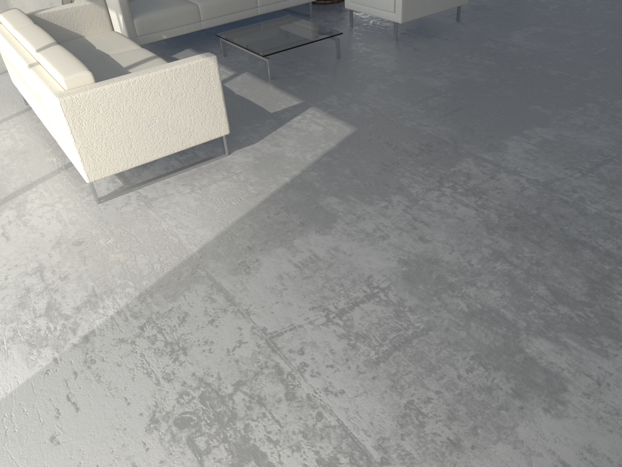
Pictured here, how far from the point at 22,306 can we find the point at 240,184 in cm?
117

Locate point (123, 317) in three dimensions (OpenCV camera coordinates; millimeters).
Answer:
(-733, 326, 2100)

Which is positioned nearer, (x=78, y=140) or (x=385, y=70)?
(x=78, y=140)

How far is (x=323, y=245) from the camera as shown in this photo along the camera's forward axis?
2370 millimetres

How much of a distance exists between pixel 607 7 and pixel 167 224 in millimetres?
4532

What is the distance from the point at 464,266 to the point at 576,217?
63cm

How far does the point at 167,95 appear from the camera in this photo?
2677mm

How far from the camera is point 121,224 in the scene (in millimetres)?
2623

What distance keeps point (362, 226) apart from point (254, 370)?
35.7 inches

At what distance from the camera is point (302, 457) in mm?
1575

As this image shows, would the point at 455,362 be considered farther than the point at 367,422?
Yes

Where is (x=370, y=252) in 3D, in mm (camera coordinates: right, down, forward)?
(257, 82, 2310)

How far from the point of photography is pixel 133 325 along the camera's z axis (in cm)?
206

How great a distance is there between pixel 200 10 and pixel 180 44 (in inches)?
17.4

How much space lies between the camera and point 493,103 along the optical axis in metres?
3.42

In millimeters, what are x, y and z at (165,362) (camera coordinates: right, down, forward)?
(-514, 454, 1903)

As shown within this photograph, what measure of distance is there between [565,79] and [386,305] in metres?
2.52

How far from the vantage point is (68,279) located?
2.31 metres

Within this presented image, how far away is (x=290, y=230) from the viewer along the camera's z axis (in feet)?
8.13

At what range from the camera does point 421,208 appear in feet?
8.36

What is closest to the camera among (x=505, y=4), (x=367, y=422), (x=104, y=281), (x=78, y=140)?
(x=367, y=422)

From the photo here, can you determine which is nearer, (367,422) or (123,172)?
(367,422)

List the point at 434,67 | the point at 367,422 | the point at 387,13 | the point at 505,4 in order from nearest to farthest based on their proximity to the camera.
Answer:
the point at 367,422, the point at 434,67, the point at 387,13, the point at 505,4
